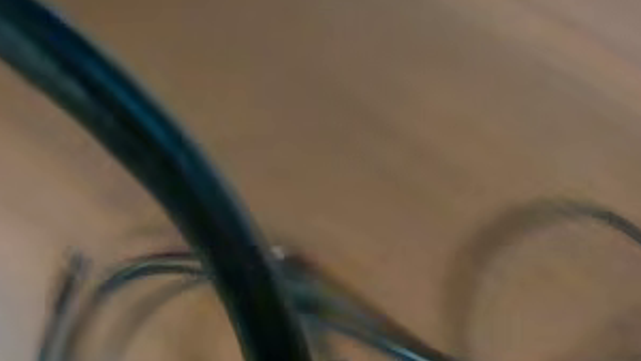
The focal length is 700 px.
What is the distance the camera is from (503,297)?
0.466m

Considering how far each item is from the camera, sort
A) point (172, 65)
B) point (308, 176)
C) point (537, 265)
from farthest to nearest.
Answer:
point (172, 65) → point (308, 176) → point (537, 265)

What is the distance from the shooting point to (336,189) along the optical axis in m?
0.502

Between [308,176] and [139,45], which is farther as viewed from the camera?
[139,45]

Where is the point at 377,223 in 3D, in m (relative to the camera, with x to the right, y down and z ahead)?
(0.040, 0.030, 0.491)

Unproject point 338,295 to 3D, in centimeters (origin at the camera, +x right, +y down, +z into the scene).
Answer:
(1.2, 7.8, 47.5)

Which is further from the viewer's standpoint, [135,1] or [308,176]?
[135,1]

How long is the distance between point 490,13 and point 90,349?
15.21 inches

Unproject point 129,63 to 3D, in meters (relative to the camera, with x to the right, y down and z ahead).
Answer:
(-0.154, -0.095, 0.553)

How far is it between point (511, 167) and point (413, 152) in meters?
0.070

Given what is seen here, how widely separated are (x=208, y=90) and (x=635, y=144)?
1.044 ft

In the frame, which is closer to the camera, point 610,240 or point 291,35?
point 610,240

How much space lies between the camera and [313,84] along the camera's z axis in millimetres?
532

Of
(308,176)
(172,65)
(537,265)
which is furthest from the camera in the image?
(172,65)

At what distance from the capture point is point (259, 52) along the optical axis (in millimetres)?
546

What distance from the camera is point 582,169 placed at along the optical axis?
49.2cm

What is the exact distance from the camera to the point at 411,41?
1.768ft

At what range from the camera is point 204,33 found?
1.827 feet

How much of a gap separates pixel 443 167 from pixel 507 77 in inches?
3.47

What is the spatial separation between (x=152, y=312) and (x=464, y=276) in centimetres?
21.5

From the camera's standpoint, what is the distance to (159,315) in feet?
1.576

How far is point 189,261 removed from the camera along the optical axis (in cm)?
49.2

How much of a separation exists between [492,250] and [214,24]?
281 millimetres
